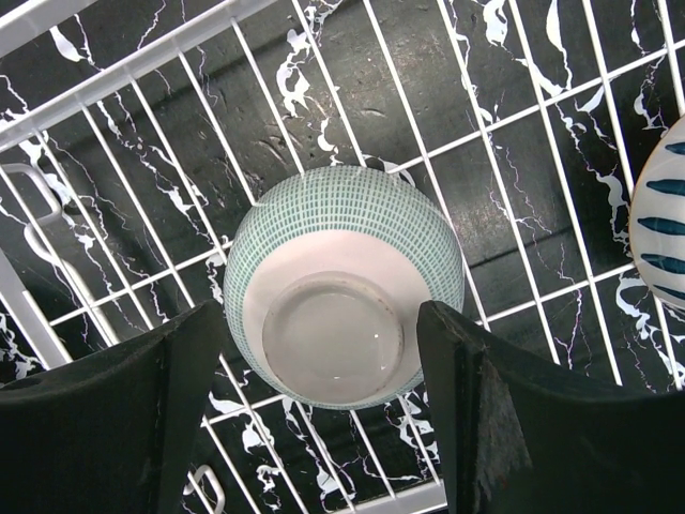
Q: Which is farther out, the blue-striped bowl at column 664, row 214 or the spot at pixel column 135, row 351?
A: The blue-striped bowl at column 664, row 214 is deeper.
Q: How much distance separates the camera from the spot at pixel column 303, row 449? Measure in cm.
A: The spot at pixel column 303, row 449 sits about 28.5 centimetres away.
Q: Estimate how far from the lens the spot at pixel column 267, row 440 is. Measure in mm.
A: Around 257 millimetres.
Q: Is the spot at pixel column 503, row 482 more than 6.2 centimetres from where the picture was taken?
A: Yes.
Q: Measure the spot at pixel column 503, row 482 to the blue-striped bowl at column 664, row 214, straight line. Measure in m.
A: I'd say 0.140 metres.
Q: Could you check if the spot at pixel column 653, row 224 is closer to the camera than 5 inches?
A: No.
